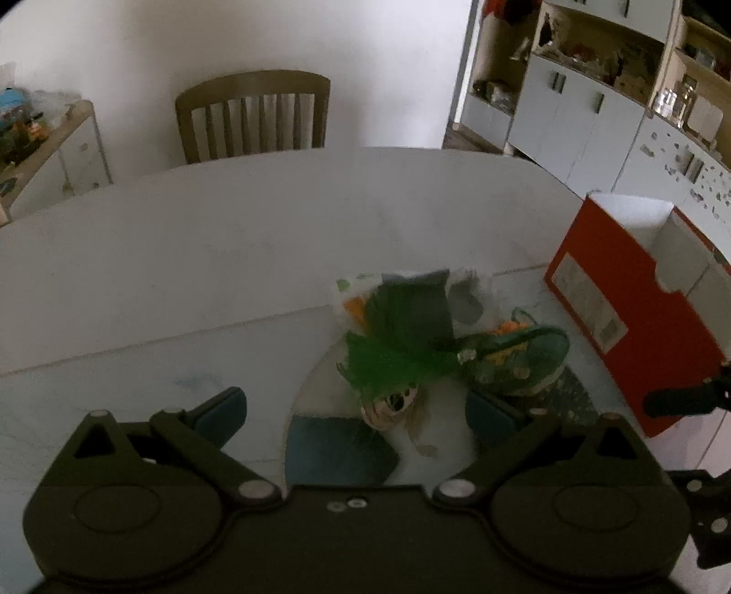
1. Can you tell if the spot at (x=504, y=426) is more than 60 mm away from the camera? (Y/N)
Y
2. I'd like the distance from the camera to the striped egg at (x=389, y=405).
203 mm
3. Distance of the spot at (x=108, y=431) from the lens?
67 mm
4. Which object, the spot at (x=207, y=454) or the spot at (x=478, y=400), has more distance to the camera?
the spot at (x=478, y=400)
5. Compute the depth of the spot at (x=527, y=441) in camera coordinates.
76 mm
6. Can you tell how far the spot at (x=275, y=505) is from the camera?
55 mm
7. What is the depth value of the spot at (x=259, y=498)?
56 mm
